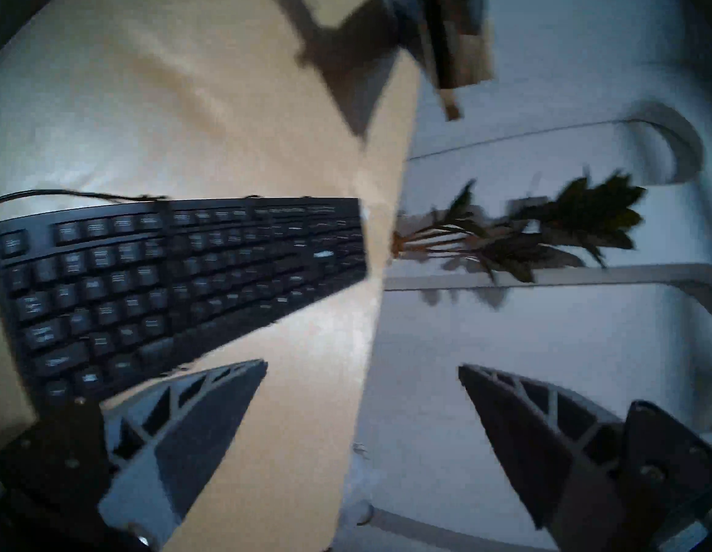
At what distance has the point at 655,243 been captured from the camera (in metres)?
1.206

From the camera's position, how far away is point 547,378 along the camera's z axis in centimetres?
140.4

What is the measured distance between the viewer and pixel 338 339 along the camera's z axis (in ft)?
1.459

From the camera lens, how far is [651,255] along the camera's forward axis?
1.198 meters

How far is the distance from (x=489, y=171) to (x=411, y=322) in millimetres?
1290

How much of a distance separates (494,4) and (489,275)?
1849 mm

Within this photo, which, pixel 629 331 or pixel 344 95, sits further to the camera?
pixel 629 331

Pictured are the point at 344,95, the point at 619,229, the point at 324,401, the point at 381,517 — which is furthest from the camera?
the point at 381,517

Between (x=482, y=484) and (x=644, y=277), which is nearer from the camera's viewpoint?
(x=482, y=484)

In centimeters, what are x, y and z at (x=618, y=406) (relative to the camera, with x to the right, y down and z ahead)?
(124.4, 61.4, 116.5)

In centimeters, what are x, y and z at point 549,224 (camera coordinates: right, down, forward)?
(97.1, -26.2, 140.3)

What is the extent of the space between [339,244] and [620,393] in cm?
161.5

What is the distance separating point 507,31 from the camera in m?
1.791

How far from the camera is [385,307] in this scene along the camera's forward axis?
210.6 centimetres

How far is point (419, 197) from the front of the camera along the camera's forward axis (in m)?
2.387

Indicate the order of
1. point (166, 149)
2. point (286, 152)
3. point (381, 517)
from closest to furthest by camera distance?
point (166, 149)
point (286, 152)
point (381, 517)

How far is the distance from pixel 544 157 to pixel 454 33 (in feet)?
6.777

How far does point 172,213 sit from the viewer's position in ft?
0.798

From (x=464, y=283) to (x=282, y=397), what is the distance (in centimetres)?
165.2

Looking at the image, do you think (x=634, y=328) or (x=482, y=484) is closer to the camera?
(x=482, y=484)

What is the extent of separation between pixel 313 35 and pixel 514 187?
6.451 ft

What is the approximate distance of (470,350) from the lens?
5.480 ft

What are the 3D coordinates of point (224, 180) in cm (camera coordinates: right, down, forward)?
(-13.6, -9.9, 30.0)
